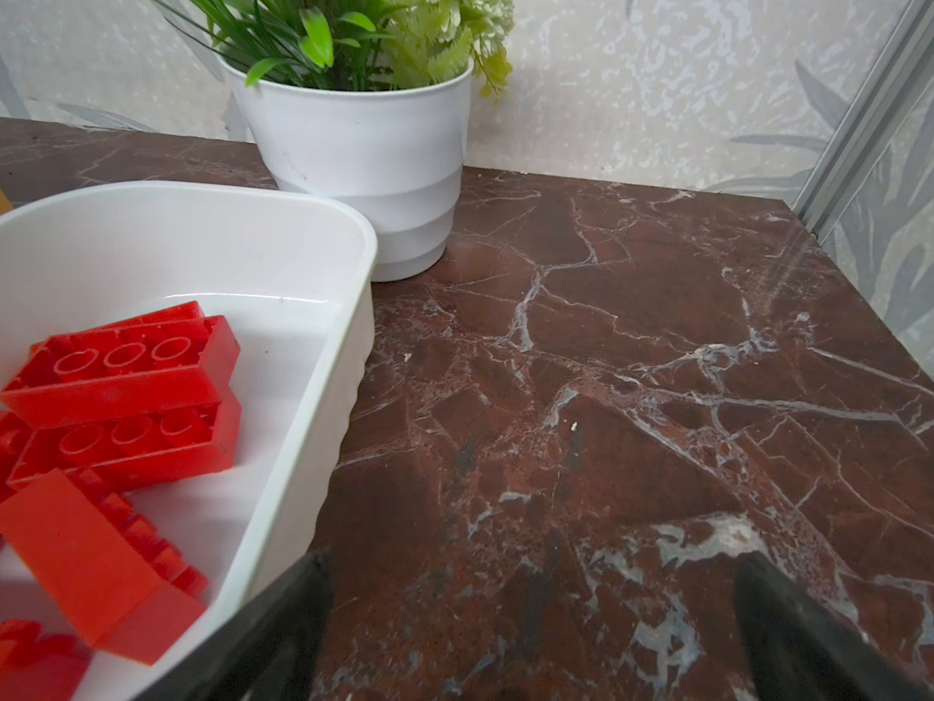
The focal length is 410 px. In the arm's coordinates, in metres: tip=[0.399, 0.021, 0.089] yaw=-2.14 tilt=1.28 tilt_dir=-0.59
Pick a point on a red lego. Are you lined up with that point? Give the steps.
Red lego: pixel (122, 585)
Going straight down, the gripper lands at: (501, 658)
Offset right in the image ≈ -0.120 m
Offset up in the image ≈ 0.009 m
Image right, in the arm's axes = (cos(yaw), sin(yaw)) = (cos(-2.14), sin(-2.14)) = (-0.539, -0.842)
Image up, in the arm's axes = (-sin(yaw), cos(yaw)) = (0.842, -0.539)
Move = offset right * image right + offset up * image up = -0.120 * (-0.539, -0.842) + 0.009 * (0.842, -0.539) = (0.072, 0.096) m
Goal = tip + move = (0.399, 0.021) + (0.072, 0.096) = (0.471, 0.117) m
Length of the move = sqrt(0.072^2 + 0.096^2) = 0.120 m
Lined up (within 0.02 m)? 0.120 >= 0.02, so no
